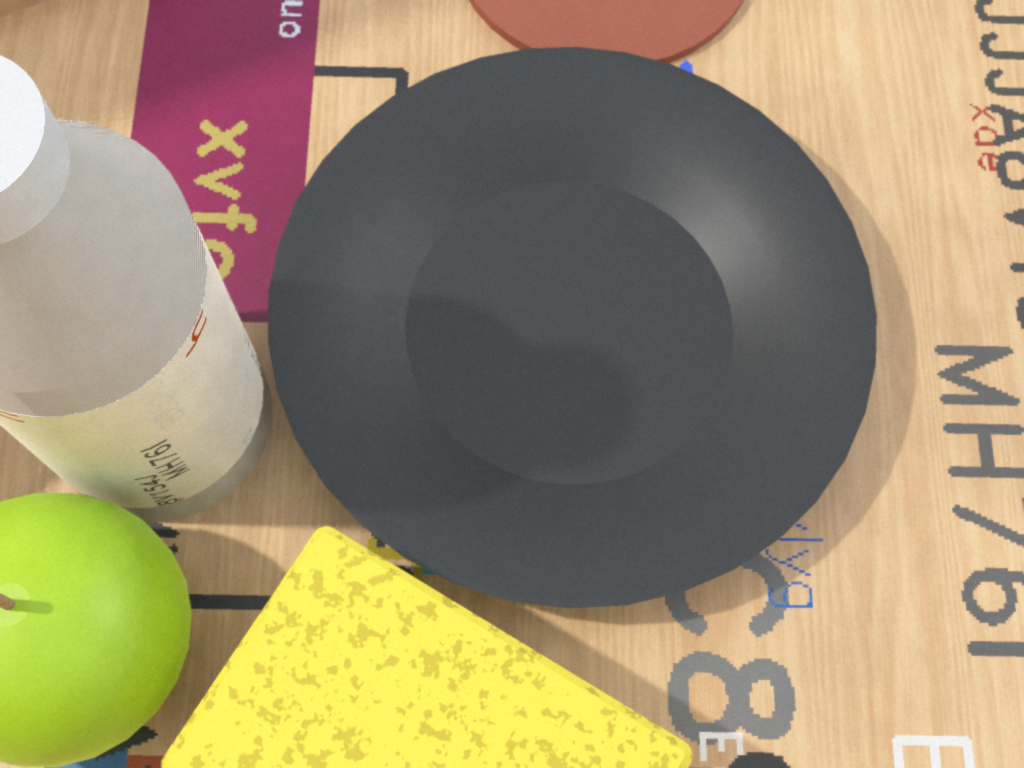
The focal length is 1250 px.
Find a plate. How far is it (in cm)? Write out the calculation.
Pixel: (572, 327)
Edge pixels: (268, 327), (876, 327)
Span in pixels = 876 - 268 = 608 px
Real span ≈ 15.7 cm
Depth = focal length · real span / span in pixels = 1250 · 15.7 / 608 = 32.3 cm
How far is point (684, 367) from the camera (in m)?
0.335
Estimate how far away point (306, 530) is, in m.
0.322
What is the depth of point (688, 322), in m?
0.340
